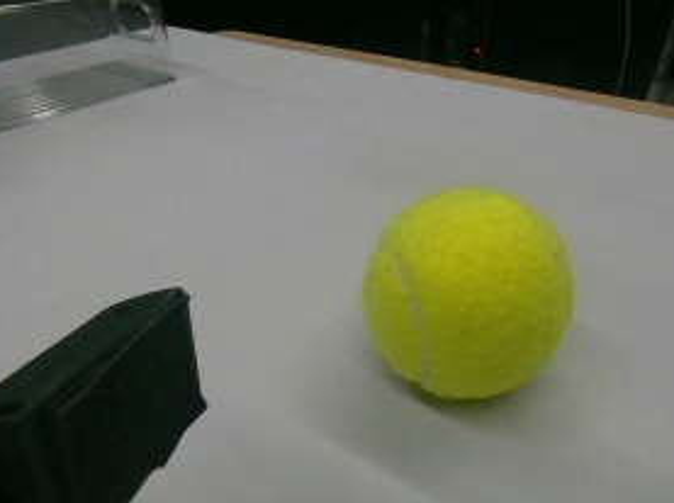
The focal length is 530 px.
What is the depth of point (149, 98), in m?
0.417
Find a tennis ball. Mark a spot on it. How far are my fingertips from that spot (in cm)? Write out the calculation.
Where the fingertips would meet: pixel (452, 322), depth: about 11.2 cm
Tennis ball: pixel (465, 290), depth: about 13.8 cm
Ahead = object depth - fingertip depth = 13.8 - 11.2 = 2.6 cm
Right of the fingertips: about 0.6 cm
Down from the fingertips: about -0.7 cm
Total distance = sqrt(ahead^2 + right^2 + down^2) = sqrt(2.6^2 + 0.6^2 + (-0.7)^2) = 2.8 cm
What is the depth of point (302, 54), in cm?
53.2
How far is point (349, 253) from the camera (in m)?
0.247
